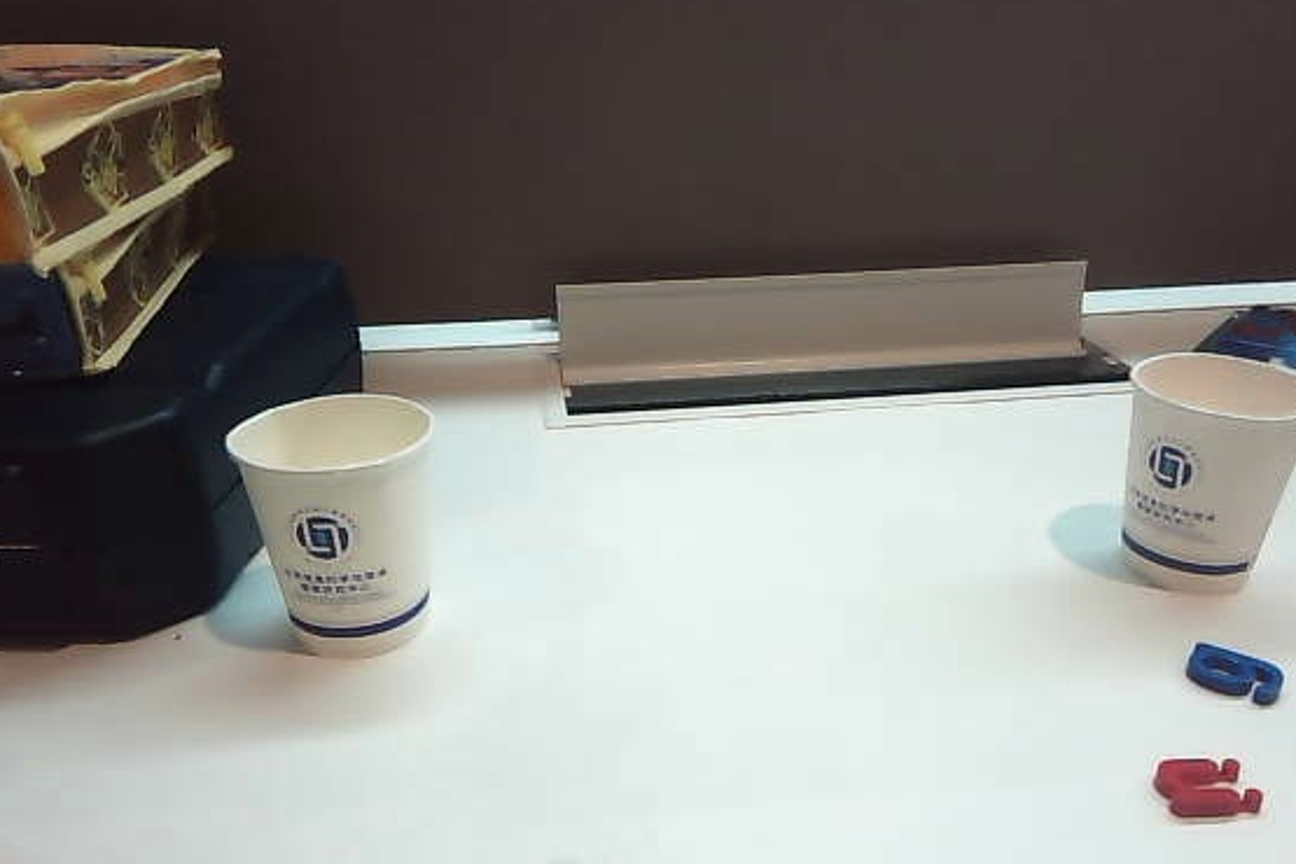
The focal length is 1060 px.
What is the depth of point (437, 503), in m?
0.534
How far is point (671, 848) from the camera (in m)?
0.324
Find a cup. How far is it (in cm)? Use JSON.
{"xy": [344, 489], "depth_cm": 37.4}
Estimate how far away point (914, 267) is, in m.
0.762
